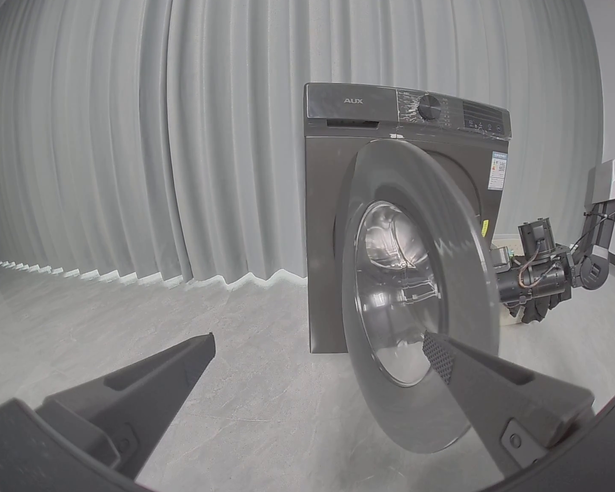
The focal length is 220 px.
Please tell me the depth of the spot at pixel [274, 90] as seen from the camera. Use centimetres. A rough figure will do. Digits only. 85
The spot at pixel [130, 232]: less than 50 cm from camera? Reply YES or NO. NO
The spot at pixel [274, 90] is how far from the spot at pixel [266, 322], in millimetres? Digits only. 1039
